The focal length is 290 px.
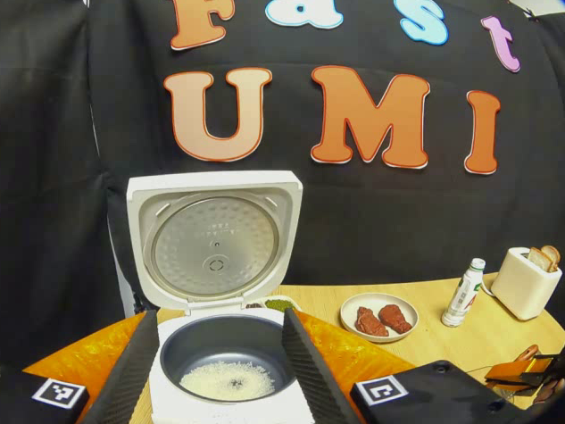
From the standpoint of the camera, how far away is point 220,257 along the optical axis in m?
0.422

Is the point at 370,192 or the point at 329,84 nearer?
the point at 329,84

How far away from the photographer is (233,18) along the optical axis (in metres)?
0.706

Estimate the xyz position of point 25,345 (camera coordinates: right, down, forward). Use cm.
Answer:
(-65.9, 44.4, 45.4)

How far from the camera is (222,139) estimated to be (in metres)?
0.839

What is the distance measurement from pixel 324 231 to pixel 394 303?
33.5 cm

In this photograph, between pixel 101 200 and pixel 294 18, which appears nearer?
pixel 294 18

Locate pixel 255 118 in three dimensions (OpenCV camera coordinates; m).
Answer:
(-0.071, -0.316, 0.807)

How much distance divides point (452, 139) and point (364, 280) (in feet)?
1.965

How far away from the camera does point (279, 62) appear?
745 millimetres

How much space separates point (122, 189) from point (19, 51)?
26.78 inches

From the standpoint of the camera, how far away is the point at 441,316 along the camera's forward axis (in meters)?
0.648

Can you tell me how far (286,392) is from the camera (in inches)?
11.13

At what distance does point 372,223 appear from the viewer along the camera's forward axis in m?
0.874

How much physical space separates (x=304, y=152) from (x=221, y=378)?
68.9 cm

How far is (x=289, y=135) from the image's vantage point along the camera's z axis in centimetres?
81.3

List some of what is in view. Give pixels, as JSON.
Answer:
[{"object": "rice cooker", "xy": [228, 402]}]

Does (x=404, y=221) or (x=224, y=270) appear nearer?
(x=224, y=270)
